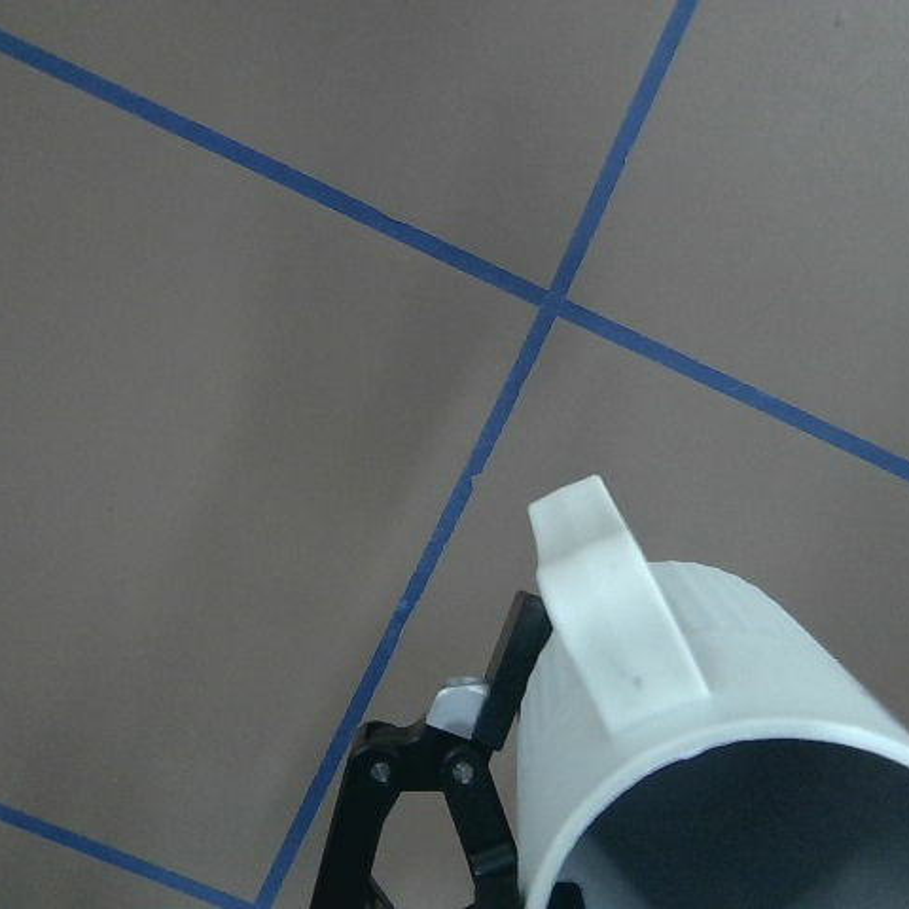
The handle near (610, 616) is approximately 2.1 cm in width.
A string stretched from the cup near (720, 705) to the handle near (610, 616) would measure 2.5 cm.
